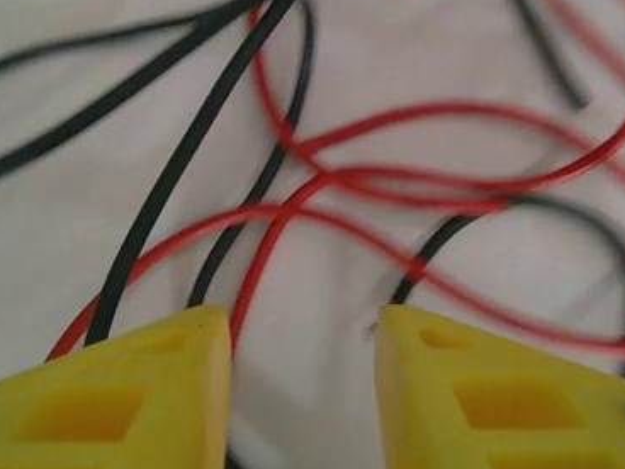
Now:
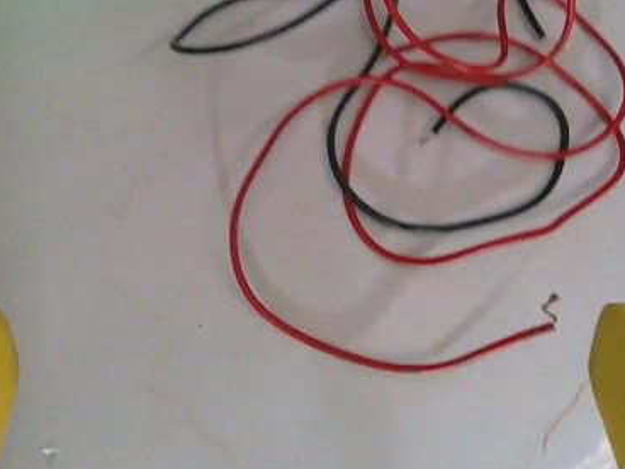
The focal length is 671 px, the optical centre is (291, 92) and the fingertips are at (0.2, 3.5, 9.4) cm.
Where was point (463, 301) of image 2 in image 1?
out of view
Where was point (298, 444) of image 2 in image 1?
out of view
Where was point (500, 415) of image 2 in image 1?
out of view
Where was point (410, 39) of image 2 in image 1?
[338, 126]
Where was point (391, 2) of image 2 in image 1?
[302, 56]
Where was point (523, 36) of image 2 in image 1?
[548, 106]
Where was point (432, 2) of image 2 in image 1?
[376, 51]
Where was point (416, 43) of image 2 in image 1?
[351, 131]
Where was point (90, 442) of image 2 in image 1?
out of view
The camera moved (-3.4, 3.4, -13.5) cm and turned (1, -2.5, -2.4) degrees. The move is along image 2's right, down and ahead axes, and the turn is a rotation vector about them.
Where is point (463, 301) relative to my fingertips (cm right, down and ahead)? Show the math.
Match in image 1: out of view, so can't triangulate
Depth by eye ≈ 25.6 cm
Right of the camera = (x - centre x) * depth / focal length = (463 - 291) * 25.6 / 671 = 6.6 cm
Down from the camera = (y - centre y) * depth / focal length = (301 - 92) * 25.6 / 671 = 8.0 cm
Offset = (right, down, depth) - fingertips = (6.6, 8.0, 25.6) - (0.2, 3.5, 9.4) = (6.4, 4.5, 16.2) cm
Would closing now pinch that exact spot? no
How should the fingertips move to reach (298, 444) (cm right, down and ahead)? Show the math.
Match in image 1: out of view, so can't triangulate
Depth by eye ≈ 23.6 cm
Right of the camera = (x - centre x) * depth / focal length = (298 - 291) * 23.6 / 671 = 0.2 cm
Down from the camera = (y - centre y) * depth / focal length = (444 - 92) * 23.6 / 671 = 12.4 cm
Offset = (right, down, depth) - fingertips = (0.2, 12.4, 23.6) - (0.2, 3.5, 9.4) = (0.0, 8.9, 14.2) cm
Would closing now pinch that exact spot? no
